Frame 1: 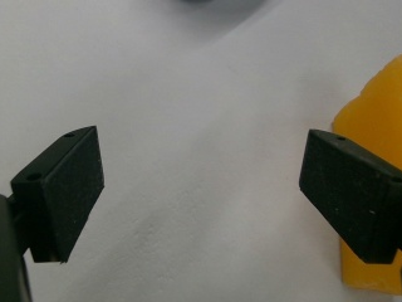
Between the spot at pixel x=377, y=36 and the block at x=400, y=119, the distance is 140 millimetres.
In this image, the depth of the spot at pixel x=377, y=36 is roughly 232 millimetres.
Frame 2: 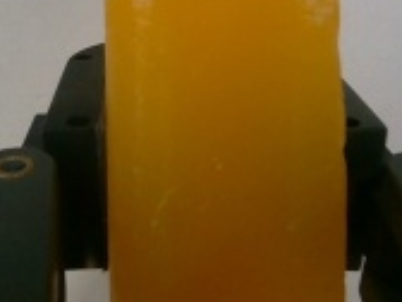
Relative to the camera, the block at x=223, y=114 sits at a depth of 73 millimetres.
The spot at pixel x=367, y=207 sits 86 millimetres from the camera.
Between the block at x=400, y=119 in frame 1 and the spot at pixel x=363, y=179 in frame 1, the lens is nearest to the spot at pixel x=363, y=179 in frame 1.
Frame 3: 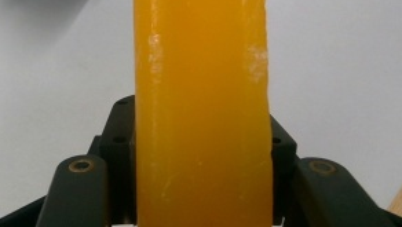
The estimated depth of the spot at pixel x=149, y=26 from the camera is 74 millimetres.
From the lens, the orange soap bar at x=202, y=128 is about 74 millimetres away.
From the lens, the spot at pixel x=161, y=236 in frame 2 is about 74 millimetres away.
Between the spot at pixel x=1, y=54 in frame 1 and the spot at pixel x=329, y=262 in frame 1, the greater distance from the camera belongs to the spot at pixel x=1, y=54 in frame 1.
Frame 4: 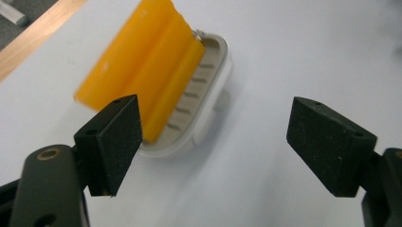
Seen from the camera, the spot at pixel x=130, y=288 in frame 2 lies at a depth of 76 millimetres.
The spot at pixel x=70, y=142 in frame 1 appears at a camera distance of 87 millimetres.
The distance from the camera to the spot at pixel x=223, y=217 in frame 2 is 75 millimetres.
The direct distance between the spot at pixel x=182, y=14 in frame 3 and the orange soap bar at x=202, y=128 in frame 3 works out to 29 millimetres.
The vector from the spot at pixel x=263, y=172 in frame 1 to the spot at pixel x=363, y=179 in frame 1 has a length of 99 millimetres.
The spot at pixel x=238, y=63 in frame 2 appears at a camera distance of 73 millimetres.
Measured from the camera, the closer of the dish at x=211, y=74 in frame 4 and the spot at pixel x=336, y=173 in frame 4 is the spot at pixel x=336, y=173 in frame 4.
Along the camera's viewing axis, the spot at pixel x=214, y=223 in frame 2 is 74 millimetres out.
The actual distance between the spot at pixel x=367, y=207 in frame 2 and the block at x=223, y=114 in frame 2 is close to 30 millimetres.
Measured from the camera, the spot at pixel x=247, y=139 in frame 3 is 76 millimetres away.
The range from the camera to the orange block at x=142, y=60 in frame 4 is 170 millimetres.
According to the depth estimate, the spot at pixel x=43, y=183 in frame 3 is 184 millimetres from the camera.
